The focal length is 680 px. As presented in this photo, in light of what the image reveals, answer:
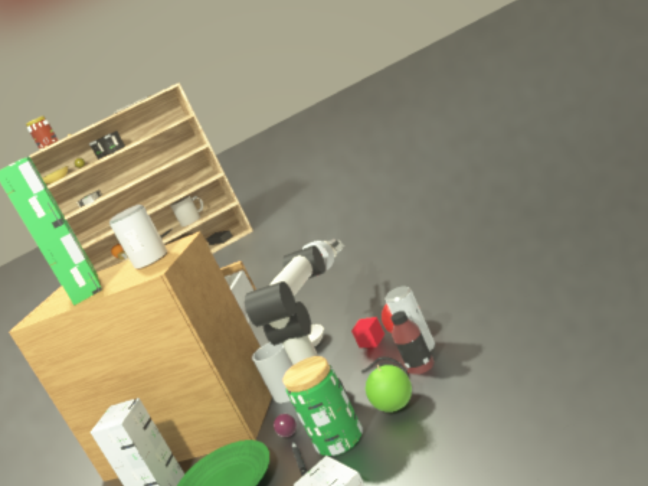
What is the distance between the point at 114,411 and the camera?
1.24 m

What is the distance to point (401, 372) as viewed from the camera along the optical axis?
1203 millimetres

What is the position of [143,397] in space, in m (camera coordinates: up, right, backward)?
(-0.302, -0.355, -1.322)

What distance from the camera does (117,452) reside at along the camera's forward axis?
3.952 feet

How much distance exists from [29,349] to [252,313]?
1.559 ft

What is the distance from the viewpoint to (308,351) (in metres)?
1.28

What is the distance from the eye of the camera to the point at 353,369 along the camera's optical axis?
141.2 cm

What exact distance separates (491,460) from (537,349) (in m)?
0.27

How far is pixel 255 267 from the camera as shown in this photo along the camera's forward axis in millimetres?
2341

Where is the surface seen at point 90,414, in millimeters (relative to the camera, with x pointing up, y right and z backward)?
(-347, -475, -1361)

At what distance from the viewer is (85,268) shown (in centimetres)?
128.2

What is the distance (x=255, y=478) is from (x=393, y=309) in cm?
40.1

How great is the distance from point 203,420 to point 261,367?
0.16 m

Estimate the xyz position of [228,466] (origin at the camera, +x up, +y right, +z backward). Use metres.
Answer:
(-0.417, -0.180, -1.271)

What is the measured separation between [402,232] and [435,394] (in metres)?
0.87

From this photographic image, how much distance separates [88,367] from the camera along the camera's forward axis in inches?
51.79

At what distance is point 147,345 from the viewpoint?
1.27 meters
